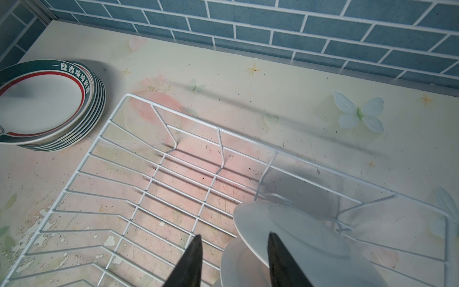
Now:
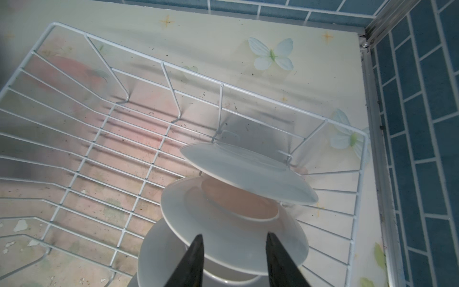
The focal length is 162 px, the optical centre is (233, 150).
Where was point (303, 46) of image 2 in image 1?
[396, 107]
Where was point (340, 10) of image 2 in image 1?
[445, 73]
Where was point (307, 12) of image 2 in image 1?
[401, 71]
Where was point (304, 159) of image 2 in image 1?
[394, 240]
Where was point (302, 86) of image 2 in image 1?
[393, 152]
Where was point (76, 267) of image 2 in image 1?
out of view
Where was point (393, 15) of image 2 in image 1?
out of view
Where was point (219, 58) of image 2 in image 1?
[301, 110]
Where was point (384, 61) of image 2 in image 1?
out of view
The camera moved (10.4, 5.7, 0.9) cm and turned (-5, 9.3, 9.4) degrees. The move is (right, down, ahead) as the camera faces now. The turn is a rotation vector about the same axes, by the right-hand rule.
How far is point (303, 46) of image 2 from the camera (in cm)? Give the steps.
Same point in image 1: (396, 107)
Lens distortion: small, but non-square pixels can throw off triangulation
Estimated depth ≈ 37.6 cm
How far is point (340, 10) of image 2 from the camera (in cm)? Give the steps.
Same point in image 1: (445, 73)
Lens distortion: small, but non-square pixels can throw off triangulation
Estimated depth ≈ 38.8 cm
